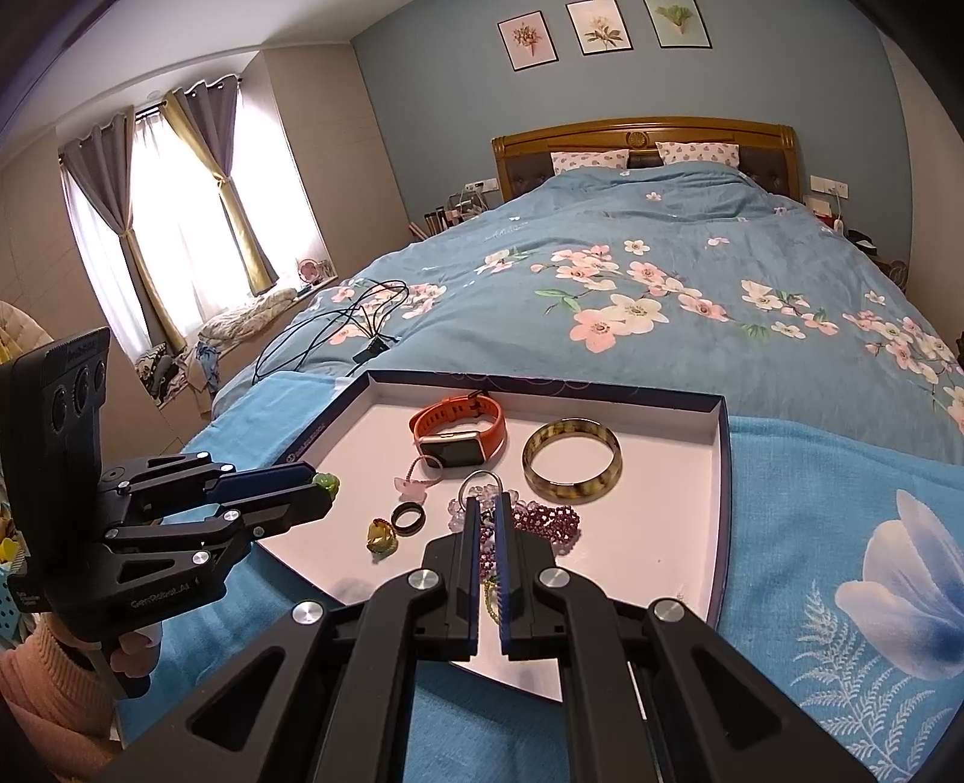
grip width for the orange-strapped watch = 6.2 centimeters
larger camera distance the tray or the orange-strapped watch = The orange-strapped watch
